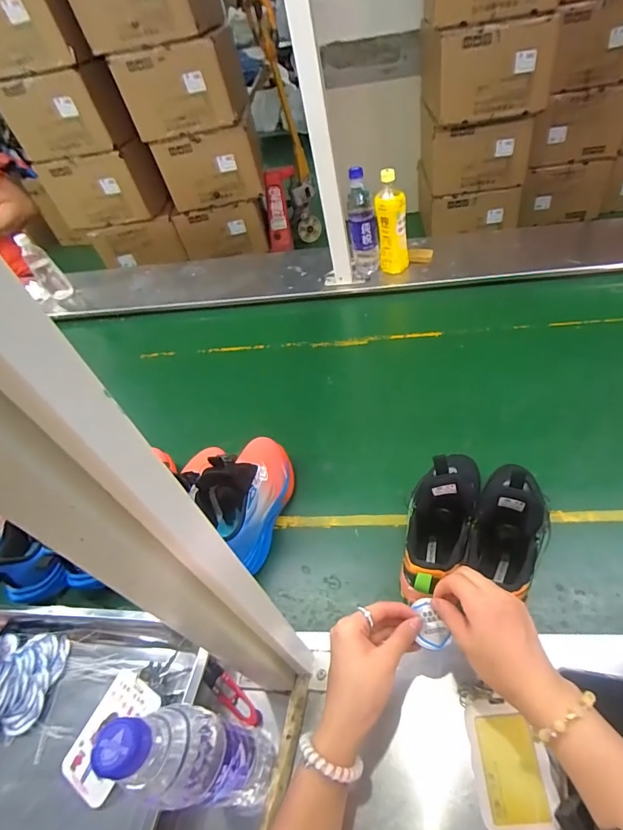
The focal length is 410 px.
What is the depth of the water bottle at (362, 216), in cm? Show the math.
Edge pixels: (352, 166), (368, 278)
Real span ≈ 26.9 cm
Apparent span = √((368 - 352)² + (278 - 166)²) = 113 px
Distance = focal length · real span / apparent span = 410 · 26.9 / 113 = 97.6 cm
